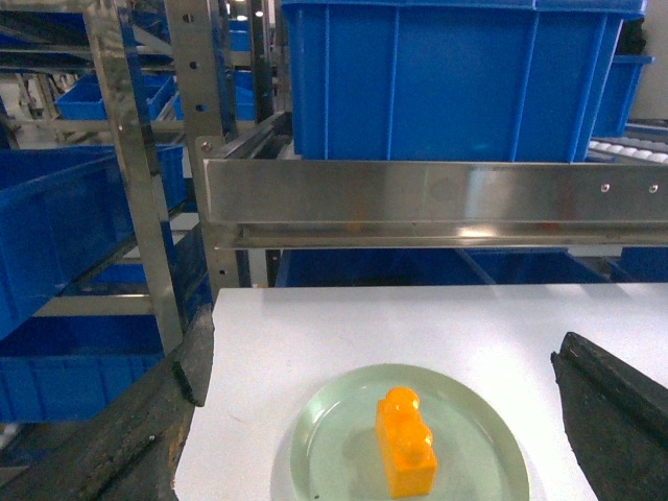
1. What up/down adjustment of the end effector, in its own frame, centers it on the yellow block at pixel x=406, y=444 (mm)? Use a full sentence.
For the arm to point straight at the yellow block at pixel x=406, y=444, its up/down shift in the gripper's frame is 194 millimetres down.
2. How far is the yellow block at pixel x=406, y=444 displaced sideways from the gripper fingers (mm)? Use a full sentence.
The side-to-side move that centers the gripper on the yellow block at pixel x=406, y=444 is 37 millimetres to the right.
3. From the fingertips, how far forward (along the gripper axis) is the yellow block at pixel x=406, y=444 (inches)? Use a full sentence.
Counting only the direction the gripper points, the yellow block at pixel x=406, y=444 is ahead of the jaw tips by 4.6 inches.
